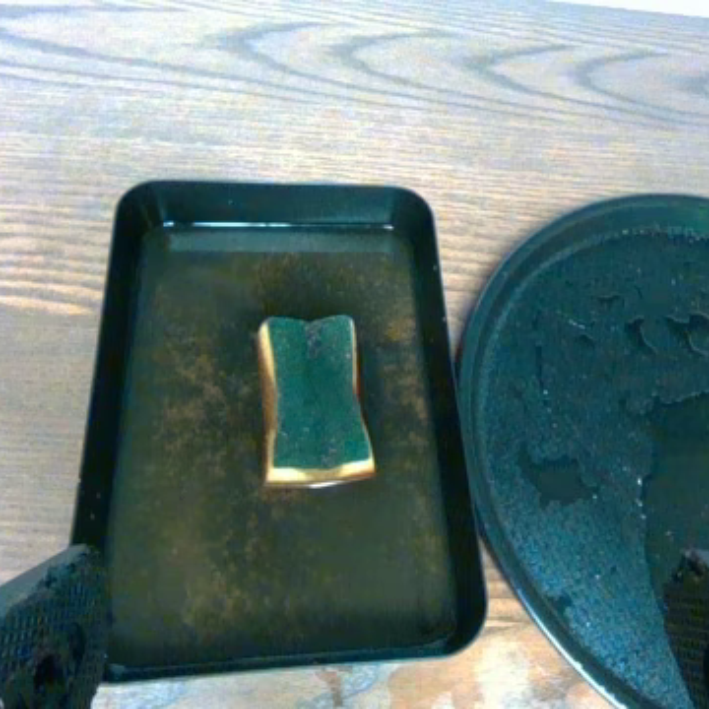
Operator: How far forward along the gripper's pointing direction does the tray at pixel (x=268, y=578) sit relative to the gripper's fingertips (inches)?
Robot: 6.5
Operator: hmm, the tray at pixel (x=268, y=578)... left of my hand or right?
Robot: left
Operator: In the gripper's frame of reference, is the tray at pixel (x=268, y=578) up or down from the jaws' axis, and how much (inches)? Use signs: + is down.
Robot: 6.6
